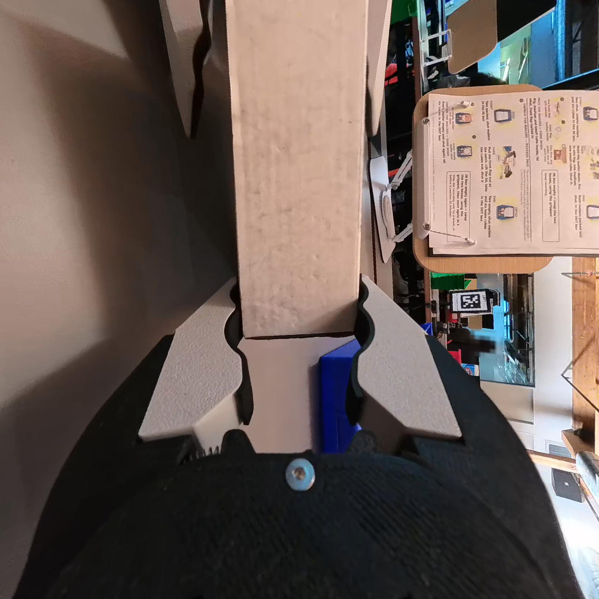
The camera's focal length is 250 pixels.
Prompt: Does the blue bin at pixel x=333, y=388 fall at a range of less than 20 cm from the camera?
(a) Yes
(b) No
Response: b

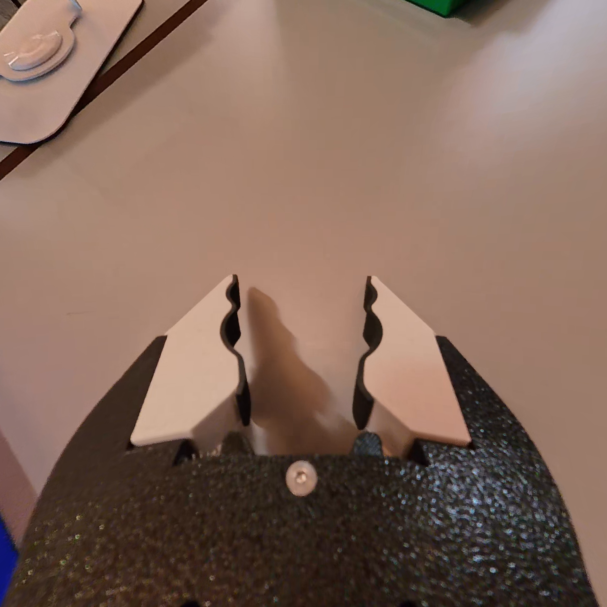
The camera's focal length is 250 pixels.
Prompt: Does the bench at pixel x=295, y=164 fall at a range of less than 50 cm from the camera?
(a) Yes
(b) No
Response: a

